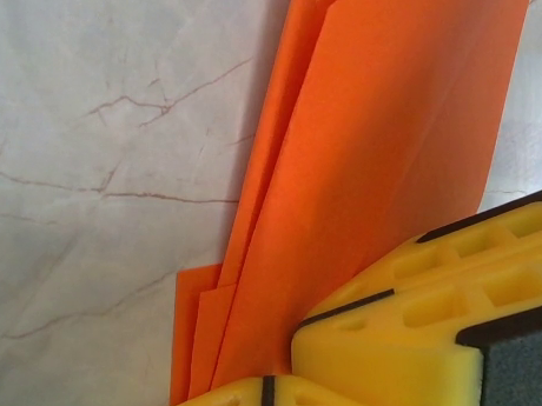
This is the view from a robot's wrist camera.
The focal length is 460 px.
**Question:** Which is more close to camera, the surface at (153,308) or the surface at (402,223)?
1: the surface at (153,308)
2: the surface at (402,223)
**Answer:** 1: the surface at (153,308)

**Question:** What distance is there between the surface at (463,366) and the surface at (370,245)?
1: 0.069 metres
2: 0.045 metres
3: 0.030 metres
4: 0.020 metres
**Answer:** 2: 0.045 metres

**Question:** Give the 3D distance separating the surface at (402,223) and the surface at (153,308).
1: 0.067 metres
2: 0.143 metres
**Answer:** 1: 0.067 metres

